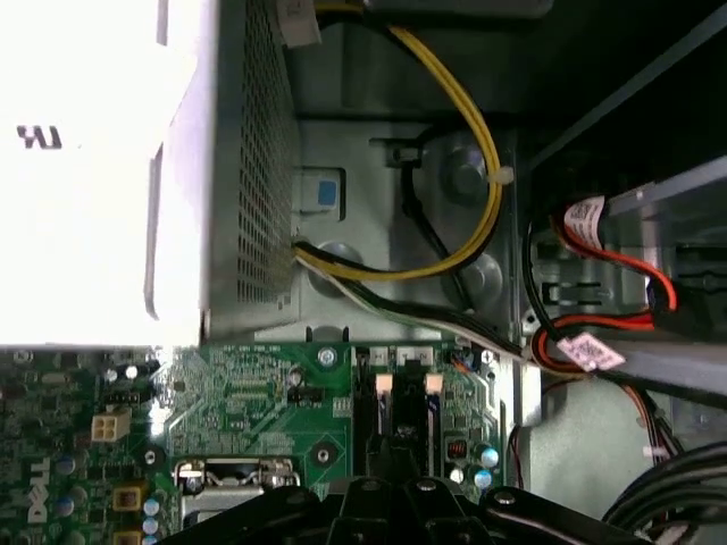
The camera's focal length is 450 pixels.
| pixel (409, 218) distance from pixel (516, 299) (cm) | 6.5 |
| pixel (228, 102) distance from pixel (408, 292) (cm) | 15.4 |
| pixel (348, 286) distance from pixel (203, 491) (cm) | 10.7 |
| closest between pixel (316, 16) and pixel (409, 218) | pixel (316, 16) |
